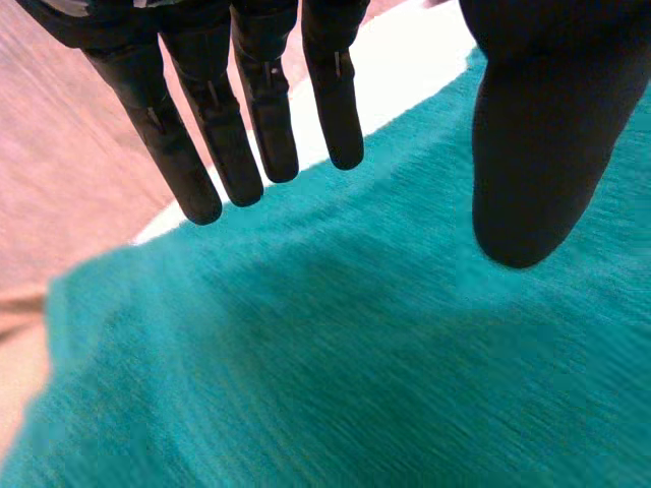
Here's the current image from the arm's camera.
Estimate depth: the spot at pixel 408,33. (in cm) 58.9
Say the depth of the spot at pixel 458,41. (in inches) 17.1
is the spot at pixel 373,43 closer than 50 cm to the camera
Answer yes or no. No
